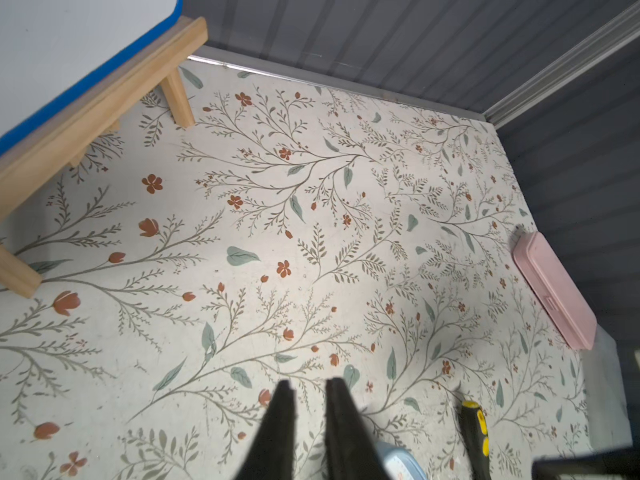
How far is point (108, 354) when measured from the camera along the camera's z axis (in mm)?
186

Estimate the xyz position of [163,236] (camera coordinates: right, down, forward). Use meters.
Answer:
(-0.136, -0.003, 0.226)

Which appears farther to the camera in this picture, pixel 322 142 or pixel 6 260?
pixel 322 142

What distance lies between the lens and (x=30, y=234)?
7.20 inches

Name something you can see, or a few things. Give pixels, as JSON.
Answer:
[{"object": "alarm", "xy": [397, 464]}]

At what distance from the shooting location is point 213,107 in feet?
0.945

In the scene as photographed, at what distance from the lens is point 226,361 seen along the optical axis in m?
0.223

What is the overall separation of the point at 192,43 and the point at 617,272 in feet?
2.523

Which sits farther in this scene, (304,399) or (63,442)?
(304,399)

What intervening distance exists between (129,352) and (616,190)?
789mm

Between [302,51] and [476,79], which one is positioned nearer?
[302,51]

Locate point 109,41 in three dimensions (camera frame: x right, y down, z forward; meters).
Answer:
(-0.126, -0.112, 0.154)

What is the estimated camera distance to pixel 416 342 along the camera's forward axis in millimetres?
335

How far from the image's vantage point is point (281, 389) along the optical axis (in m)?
0.086

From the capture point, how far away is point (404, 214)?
0.395 metres

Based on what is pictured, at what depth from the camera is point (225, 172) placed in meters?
0.273

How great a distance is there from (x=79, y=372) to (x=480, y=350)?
447mm

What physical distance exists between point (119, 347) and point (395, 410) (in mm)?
267
